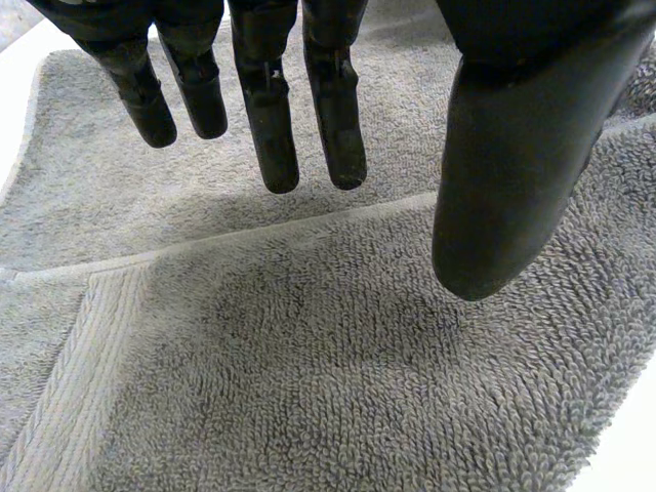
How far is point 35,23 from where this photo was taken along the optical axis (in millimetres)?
613

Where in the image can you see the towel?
(308, 391)

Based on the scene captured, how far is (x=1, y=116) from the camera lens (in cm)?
41.5
